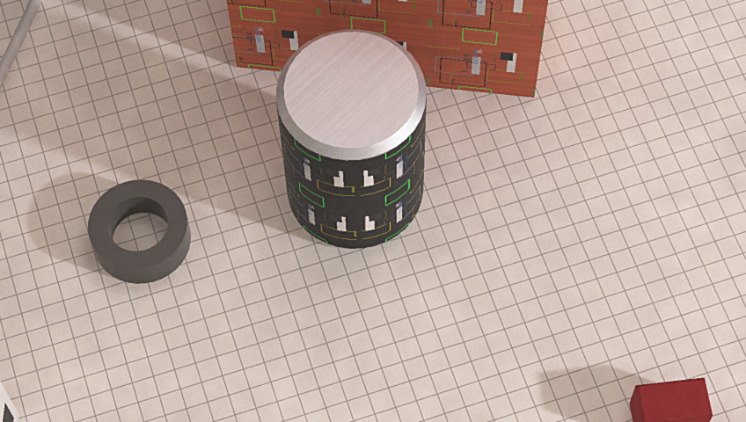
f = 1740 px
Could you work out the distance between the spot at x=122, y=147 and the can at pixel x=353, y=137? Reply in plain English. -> Measured in 3D, the distance from the spot at x=122, y=147 to the can at pixel x=353, y=137 is 7.1 inches.
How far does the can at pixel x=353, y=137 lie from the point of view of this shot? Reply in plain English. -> In this image, the depth of the can at pixel x=353, y=137 is roughly 33.1 inches.
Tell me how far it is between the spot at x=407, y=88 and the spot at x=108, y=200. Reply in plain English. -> Measured point to point, the spot at x=407, y=88 and the spot at x=108, y=200 are 7.2 inches apart.
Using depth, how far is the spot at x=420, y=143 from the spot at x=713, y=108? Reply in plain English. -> The estimated distance from the spot at x=713, y=108 to the spot at x=420, y=143 is 7.7 inches.
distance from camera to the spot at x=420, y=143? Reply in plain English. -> The range from the camera to the spot at x=420, y=143 is 34.3 inches.
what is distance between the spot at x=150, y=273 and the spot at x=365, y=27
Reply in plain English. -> Between the spot at x=150, y=273 and the spot at x=365, y=27, the distance is 6.8 inches.
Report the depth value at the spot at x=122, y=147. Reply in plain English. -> The depth of the spot at x=122, y=147 is 38.0 inches.
